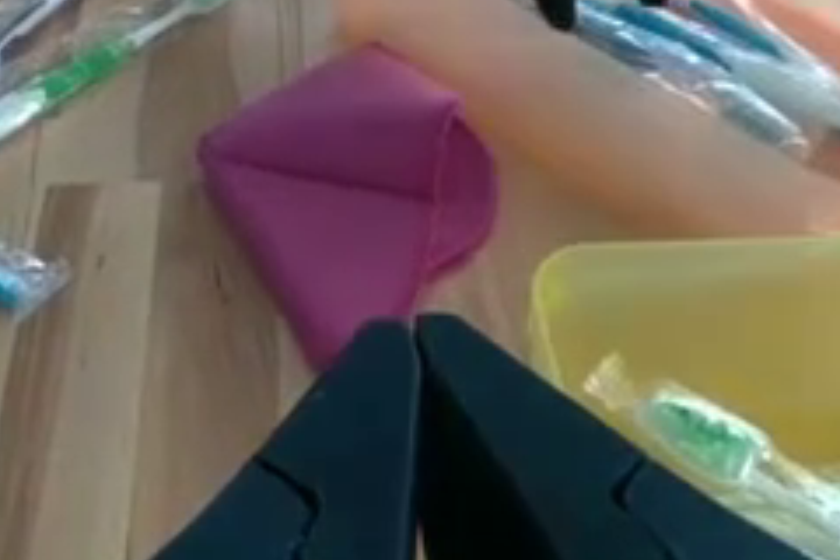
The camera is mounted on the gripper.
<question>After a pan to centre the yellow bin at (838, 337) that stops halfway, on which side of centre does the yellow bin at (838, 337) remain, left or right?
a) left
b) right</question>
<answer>b</answer>
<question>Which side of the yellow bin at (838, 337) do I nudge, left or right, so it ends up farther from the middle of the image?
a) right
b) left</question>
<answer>b</answer>
